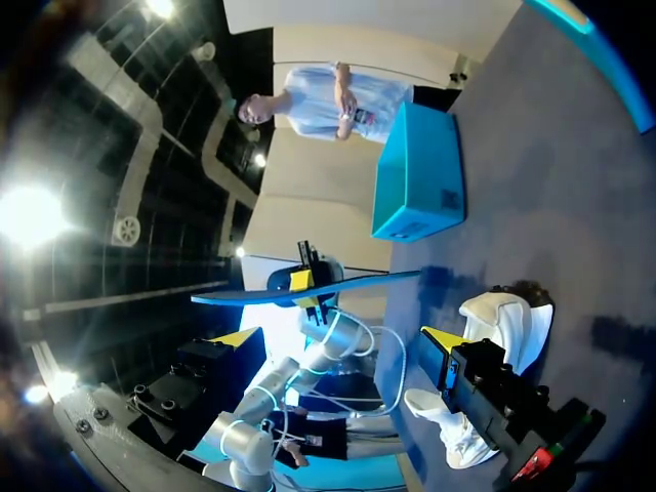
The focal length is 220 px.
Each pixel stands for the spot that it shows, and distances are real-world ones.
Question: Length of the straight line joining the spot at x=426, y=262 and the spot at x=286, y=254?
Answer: 1.51 metres

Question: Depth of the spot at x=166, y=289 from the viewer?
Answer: 3.05 metres

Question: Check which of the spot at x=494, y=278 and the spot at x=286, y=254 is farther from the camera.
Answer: the spot at x=286, y=254

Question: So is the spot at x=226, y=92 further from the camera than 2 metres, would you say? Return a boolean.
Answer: true

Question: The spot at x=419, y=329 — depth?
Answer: 0.57 metres

